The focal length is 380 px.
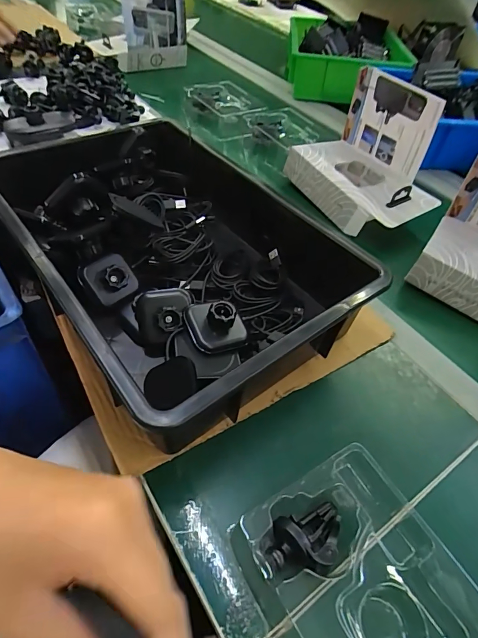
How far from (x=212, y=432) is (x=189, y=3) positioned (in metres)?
2.075

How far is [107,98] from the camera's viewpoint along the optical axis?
729 mm

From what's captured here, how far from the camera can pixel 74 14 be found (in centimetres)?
115.4

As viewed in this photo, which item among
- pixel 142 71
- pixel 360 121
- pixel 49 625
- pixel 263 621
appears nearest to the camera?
pixel 49 625

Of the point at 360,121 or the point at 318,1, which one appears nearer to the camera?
the point at 360,121

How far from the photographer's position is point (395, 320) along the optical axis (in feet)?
1.500

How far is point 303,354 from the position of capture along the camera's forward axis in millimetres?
403

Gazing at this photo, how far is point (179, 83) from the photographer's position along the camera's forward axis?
38.87 inches

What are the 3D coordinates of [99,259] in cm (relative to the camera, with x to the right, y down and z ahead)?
(-15.0, -6.4, 40.7)

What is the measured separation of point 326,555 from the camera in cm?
25.9

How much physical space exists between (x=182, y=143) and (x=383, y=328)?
372 millimetres

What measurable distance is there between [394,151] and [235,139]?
321 mm

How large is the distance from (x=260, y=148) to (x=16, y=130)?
0.435m

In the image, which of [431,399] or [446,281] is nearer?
[431,399]

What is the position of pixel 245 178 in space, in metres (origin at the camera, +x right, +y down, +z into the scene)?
(0.008, -0.179, 0.485)

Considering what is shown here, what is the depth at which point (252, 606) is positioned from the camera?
0.266 meters

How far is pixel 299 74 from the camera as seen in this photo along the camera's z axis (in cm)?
87.0

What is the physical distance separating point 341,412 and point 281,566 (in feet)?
0.516

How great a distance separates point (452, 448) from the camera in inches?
14.16

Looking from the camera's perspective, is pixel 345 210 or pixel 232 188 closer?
pixel 232 188

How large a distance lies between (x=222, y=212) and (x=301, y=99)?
54.4 cm

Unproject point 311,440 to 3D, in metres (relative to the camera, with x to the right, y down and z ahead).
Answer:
(0.068, 0.114, 0.357)

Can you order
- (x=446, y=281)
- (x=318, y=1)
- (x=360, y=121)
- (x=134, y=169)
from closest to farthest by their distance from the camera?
1. (x=446, y=281)
2. (x=134, y=169)
3. (x=360, y=121)
4. (x=318, y=1)
